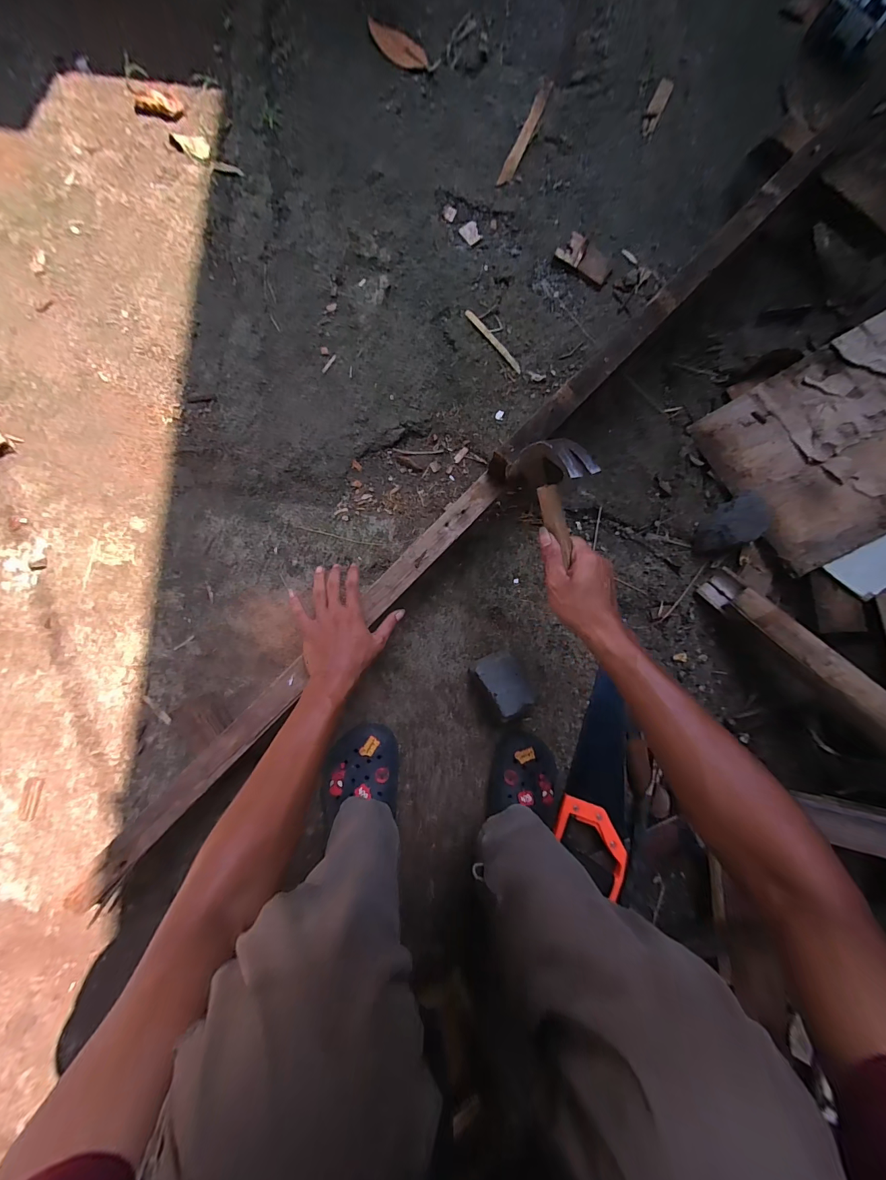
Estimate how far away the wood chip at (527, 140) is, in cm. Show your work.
Edge pixels: (551, 81), (500, 187)
True size ≈ 22.9 cm
Apparent size = sqrt((551 - 500)^2 + (187 - 81)^2) = 118 px
Focal length ≈ 390 px
Depth = focal length * true size / apparent size = 390 * 22.9 / 118 = 75.7 cm
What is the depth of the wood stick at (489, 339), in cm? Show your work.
Edge pixels: (465, 310), (521, 374)
True size ≈ 15.5 cm
Apparent size = sqrt((521 - 465)^2 + (374 - 310)^2) = 85 px
Depth = focal length * true size / apparent size = 390 * 15.5 / 85 = 71.1 cm
